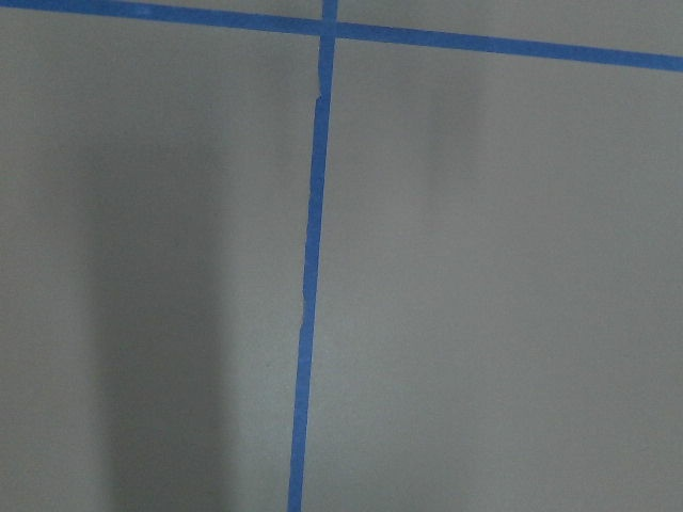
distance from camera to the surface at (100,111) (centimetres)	32.1
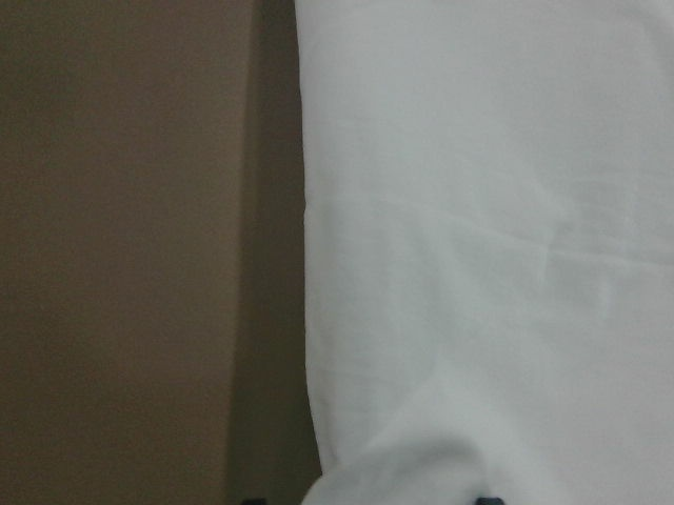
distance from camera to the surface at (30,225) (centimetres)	15.0
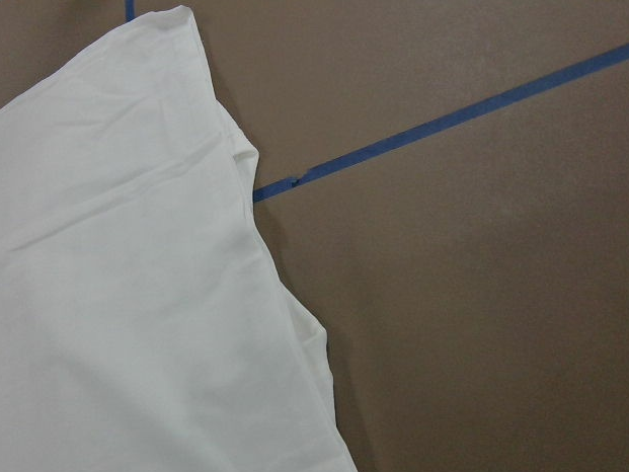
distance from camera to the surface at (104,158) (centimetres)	40.0
